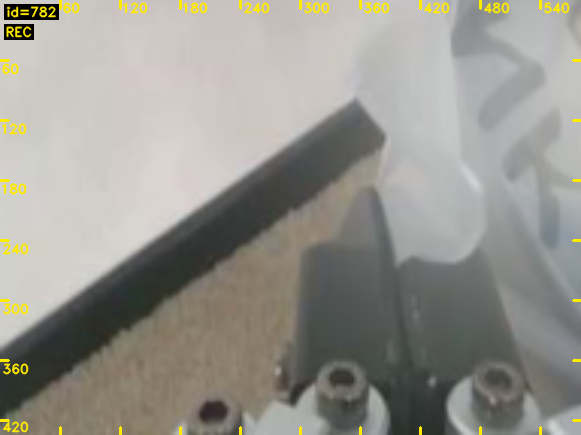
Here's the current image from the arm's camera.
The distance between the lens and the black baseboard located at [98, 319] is 19.6 in.
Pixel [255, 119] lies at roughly 18.6 in from the camera.
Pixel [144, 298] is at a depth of 20.0 in.
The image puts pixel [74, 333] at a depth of 19.5 in.
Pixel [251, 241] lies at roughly 20.8 in from the camera.
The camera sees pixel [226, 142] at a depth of 18.6 in.
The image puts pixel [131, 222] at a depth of 18.5 in.
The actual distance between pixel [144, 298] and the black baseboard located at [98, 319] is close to 1.4 in.
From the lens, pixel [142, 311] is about 20.2 in away.
